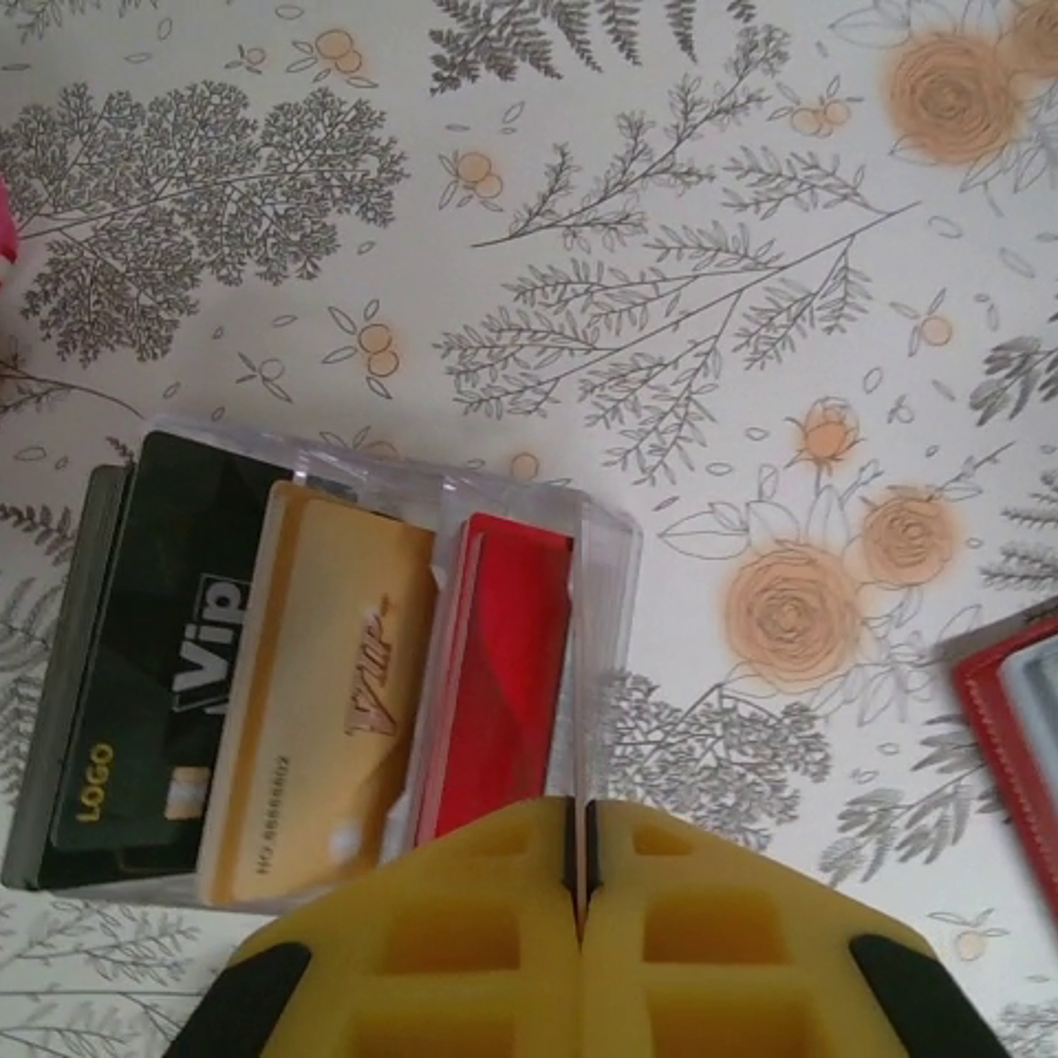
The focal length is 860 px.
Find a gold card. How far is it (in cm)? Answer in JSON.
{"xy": [325, 695], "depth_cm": 19.0}
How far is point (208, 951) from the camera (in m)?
0.232
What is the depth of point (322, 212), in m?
0.259
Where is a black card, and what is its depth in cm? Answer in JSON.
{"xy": [148, 664], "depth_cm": 17.7}
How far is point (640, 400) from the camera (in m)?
0.255
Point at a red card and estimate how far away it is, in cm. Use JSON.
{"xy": [501, 664], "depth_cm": 20.1}
